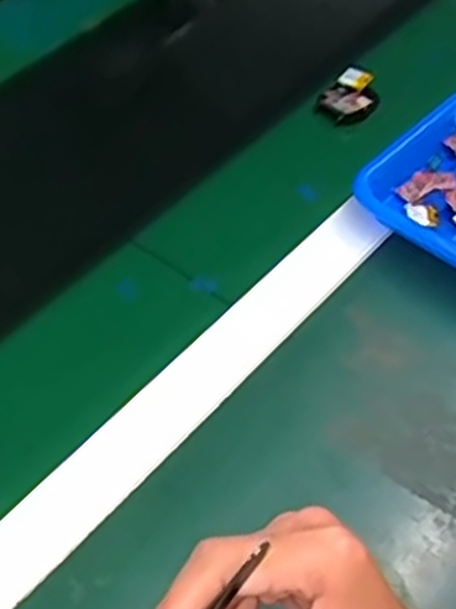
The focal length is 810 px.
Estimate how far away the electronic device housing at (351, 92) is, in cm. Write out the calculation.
Endpoints: (371, 72), (327, 116)
Physical size: about 5.0 cm
Apparent size = sqrt((371 - 327)^2 + (116 - 72)^2) = 62 px
Distance from the camera = focal length * physical size / apparent size = 810 * 5.0 / 62 = 65.3 cm
